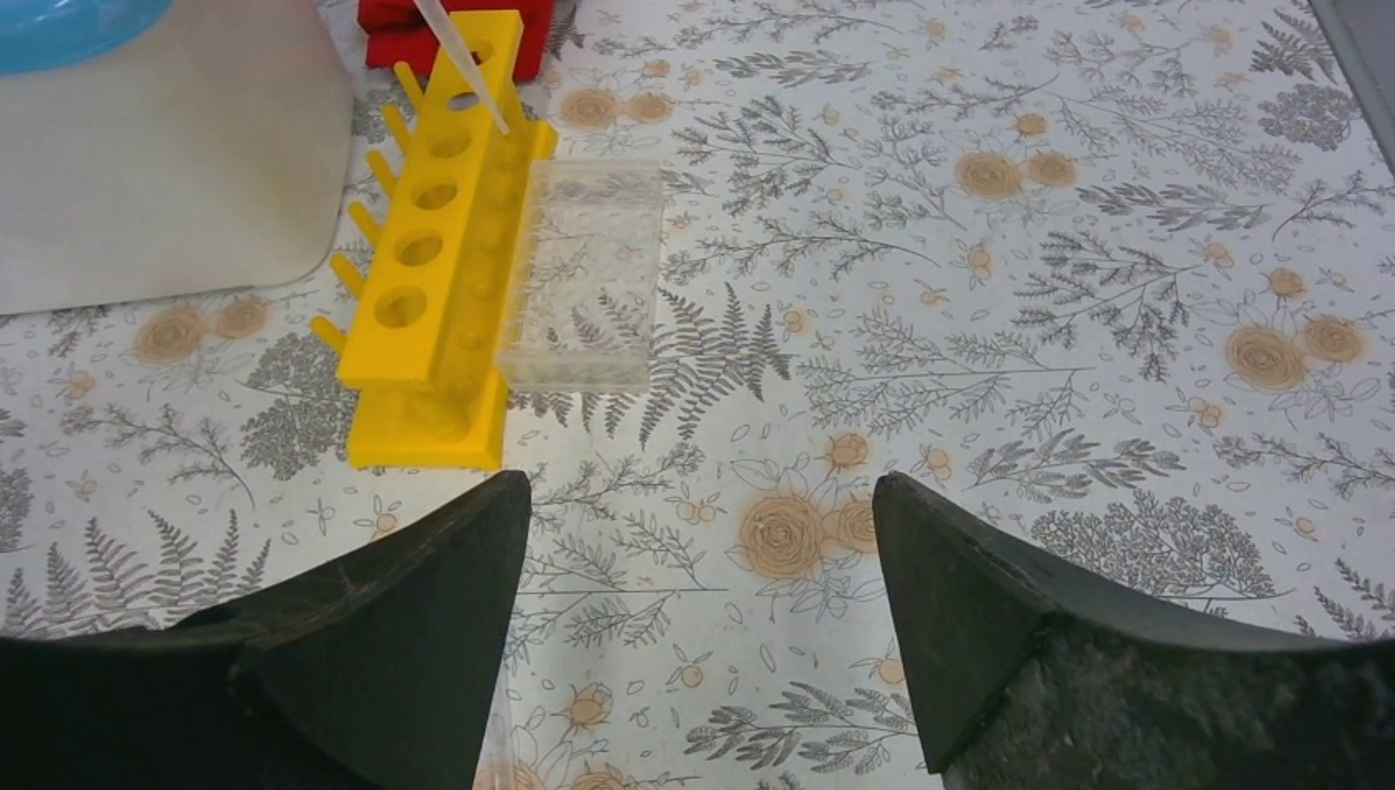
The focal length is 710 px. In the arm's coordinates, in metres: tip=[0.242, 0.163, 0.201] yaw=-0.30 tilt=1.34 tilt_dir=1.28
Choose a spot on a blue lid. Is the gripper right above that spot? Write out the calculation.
Blue lid: at (55, 48)
Spot straight below the gripper: (727, 638)
Gap right in the image ~ -0.233 m
Gap up in the image ~ 0.176 m
Image right, in the arm's axes = (cos(yaw), sin(yaw)) = (cos(-0.30), sin(-0.30)) = (0.955, -0.296)
Image up, in the arm's axes = (-sin(yaw), cos(yaw)) = (0.296, 0.955)
Move = gap right * image right + gap up * image up = -0.233 * (0.955, -0.296) + 0.176 * (0.296, 0.955) = (-0.170, 0.237) m
Goal = tip + move = (0.242, 0.163) + (-0.170, 0.237) = (0.072, 0.400) m
Distance to move = sqrt((-0.170)**2 + 0.237**2) = 0.292 m
Lined up (within 0.02 m)? 0.292 >= 0.02, so no
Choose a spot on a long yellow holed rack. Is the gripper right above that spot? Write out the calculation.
Long yellow holed rack: at (413, 349)
Spot straight below the gripper: (727, 638)
Gap right in the image ~ -0.125 m
Gap up in the image ~ 0.100 m
Image right, in the arm's axes = (cos(yaw), sin(yaw)) = (cos(-0.30), sin(-0.30)) = (0.955, -0.296)
Image up, in the arm's axes = (-sin(yaw), cos(yaw)) = (0.296, 0.955)
Move = gap right * image right + gap up * image up = -0.125 * (0.955, -0.296) + 0.100 * (0.296, 0.955) = (-0.090, 0.133) m
Goal = tip + move = (0.242, 0.163) + (-0.090, 0.133) = (0.152, 0.296) m
Distance to move = sqrt((-0.090)**2 + 0.133**2) = 0.161 m
Lined up (within 0.02 m)? 0.161 >= 0.02, so no
